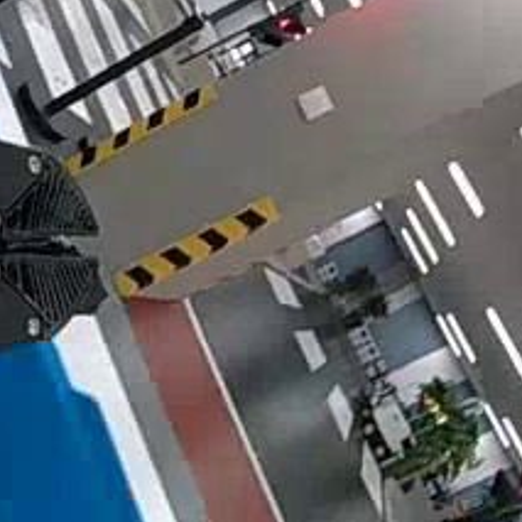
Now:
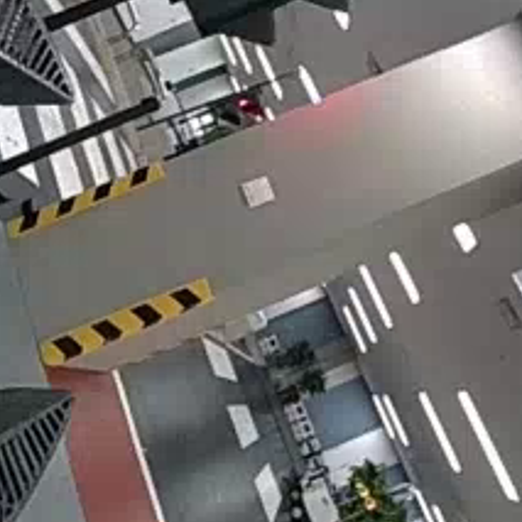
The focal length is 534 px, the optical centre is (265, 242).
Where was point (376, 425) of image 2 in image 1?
[441, 344]
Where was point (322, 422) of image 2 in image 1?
[386, 345]
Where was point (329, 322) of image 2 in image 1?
[387, 245]
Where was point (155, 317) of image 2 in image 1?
[222, 241]
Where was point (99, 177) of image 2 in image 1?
[146, 111]
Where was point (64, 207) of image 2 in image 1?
[120, 139]
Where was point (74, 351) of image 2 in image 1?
[147, 280]
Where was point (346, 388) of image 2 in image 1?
[409, 310]
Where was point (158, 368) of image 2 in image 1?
[225, 298]
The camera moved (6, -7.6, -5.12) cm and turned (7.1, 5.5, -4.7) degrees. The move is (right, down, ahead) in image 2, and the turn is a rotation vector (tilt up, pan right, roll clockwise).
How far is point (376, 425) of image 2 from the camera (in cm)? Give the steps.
Same point in image 1: (441, 344)
Lens distortion: small
Corrected for the turn = (441, 344) rotated by (-7.1, -5.5, 4.7) degrees = (379, 423)
Parallax in x = 379 - 376 = 3 px, too small to triangulate
Depth by eye: about 993.6 cm
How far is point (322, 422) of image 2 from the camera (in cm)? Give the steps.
Same point in image 1: (386, 345)
Lens distortion: small
Corrected for the turn = (386, 345) rotated by (-7.1, -5.5, 4.7) degrees = (325, 421)
Parallax in x = 325 - 322 = 3 px, too small to triangulate
Depth by eye: about 996.3 cm
